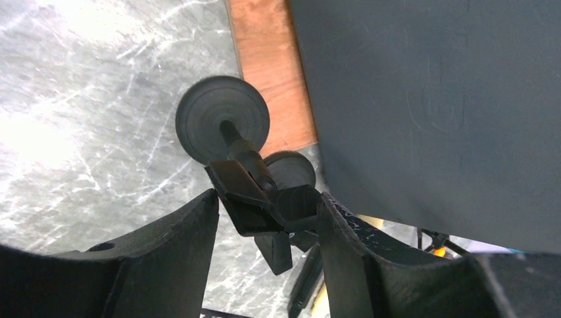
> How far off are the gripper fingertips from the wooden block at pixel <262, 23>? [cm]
About 24 centimeters.
